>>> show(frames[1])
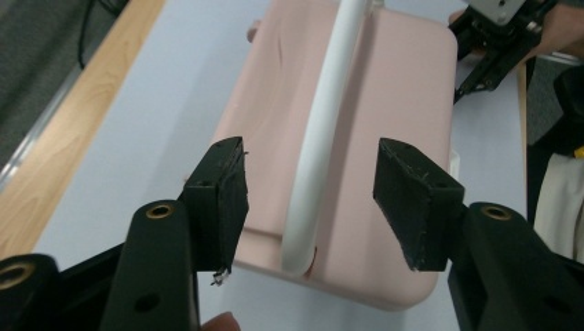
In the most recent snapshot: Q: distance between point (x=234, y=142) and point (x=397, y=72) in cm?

15.7 cm.

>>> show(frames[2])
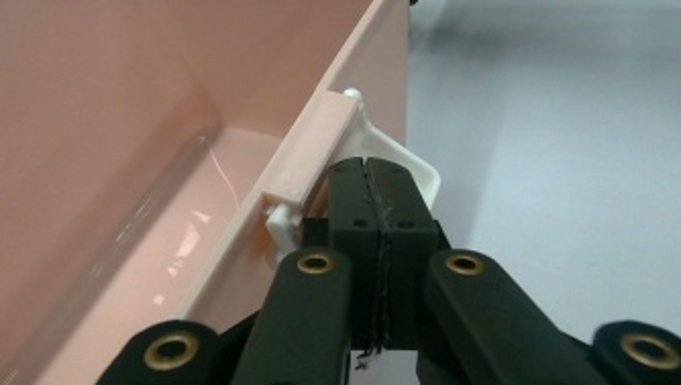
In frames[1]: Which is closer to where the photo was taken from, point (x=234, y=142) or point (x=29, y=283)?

Point (x=29, y=283).

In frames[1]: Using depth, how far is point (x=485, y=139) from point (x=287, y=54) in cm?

28.9 cm.

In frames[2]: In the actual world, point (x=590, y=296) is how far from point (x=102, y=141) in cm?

25.3 cm.

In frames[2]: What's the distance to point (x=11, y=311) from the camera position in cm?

20.6 cm.

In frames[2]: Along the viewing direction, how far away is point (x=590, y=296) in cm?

19.7 cm.

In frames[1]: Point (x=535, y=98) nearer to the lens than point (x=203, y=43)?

No.

